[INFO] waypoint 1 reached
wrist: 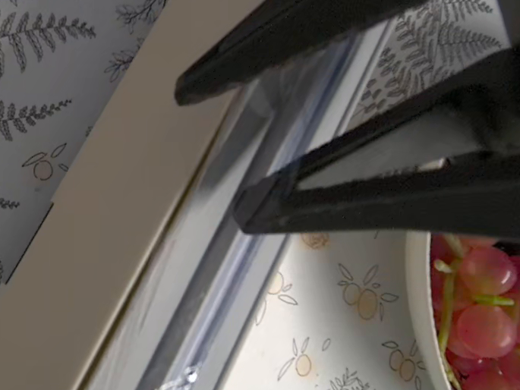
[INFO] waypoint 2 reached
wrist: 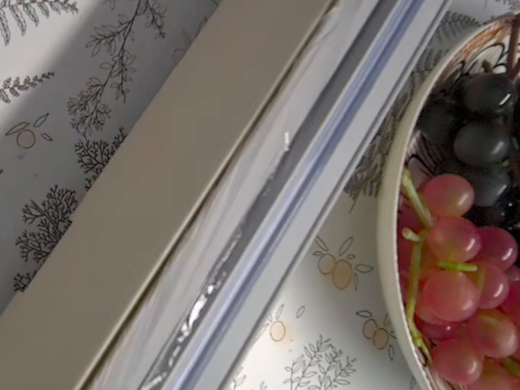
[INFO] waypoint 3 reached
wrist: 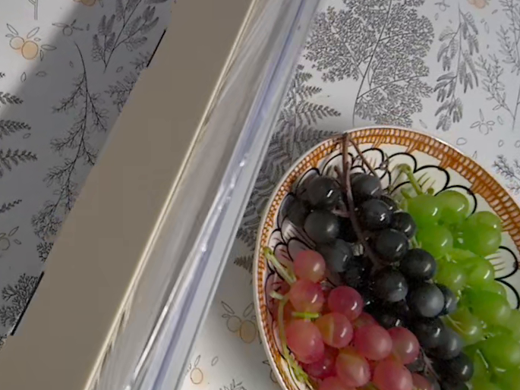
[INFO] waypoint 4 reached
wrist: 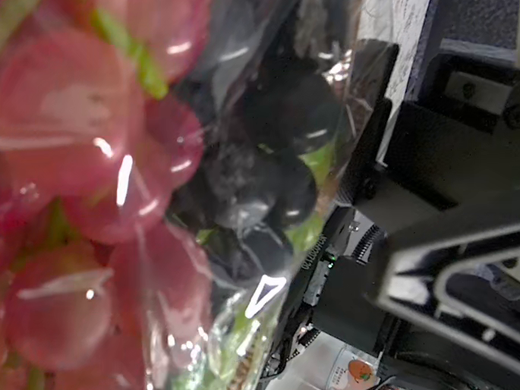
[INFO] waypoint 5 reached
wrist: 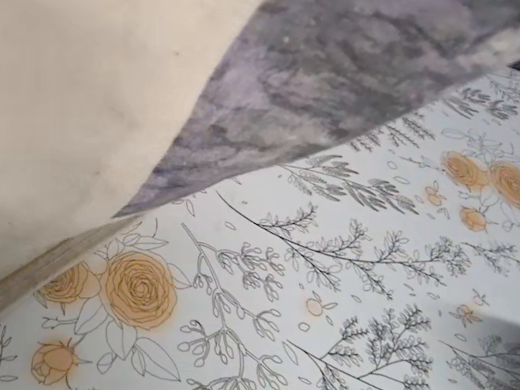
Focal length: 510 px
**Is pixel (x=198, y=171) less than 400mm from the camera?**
yep

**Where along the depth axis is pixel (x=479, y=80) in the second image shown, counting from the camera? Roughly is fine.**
The camera is 260mm from pixel (x=479, y=80) in the second image shown.

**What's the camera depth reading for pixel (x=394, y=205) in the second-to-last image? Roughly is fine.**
Looks like 240mm.

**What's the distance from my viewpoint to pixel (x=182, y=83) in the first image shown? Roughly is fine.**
Roughly 117mm.

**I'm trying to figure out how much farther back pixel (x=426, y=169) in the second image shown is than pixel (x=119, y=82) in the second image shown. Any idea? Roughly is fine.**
Estimated 61mm.

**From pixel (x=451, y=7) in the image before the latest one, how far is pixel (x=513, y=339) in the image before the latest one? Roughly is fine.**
Around 554mm, point to point.

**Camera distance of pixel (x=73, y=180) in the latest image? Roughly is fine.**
157mm from the camera.

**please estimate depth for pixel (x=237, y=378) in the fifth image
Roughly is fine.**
262mm.

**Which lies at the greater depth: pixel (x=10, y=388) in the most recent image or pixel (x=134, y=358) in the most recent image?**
That would be pixel (x=134, y=358) in the most recent image.

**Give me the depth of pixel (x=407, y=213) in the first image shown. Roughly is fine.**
Maybe 118mm.

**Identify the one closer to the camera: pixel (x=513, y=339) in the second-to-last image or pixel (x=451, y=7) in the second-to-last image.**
Pixel (x=513, y=339) in the second-to-last image sits closer.

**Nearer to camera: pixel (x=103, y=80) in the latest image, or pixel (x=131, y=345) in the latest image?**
pixel (x=103, y=80) in the latest image

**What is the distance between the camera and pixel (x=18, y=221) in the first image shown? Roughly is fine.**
About 174mm.

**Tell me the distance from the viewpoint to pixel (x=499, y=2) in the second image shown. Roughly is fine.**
Close to 342mm.

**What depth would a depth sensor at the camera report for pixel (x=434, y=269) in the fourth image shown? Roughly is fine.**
Pixel (x=434, y=269) in the fourth image shown sits about 141mm away.

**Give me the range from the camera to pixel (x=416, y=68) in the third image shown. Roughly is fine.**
Roughly 457mm from the viewpoint.

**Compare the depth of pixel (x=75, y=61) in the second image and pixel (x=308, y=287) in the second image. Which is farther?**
Pixel (x=308, y=287) in the second image is the more distant one.

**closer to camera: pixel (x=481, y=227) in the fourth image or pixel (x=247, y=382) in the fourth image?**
Pixel (x=481, y=227) in the fourth image is in front.

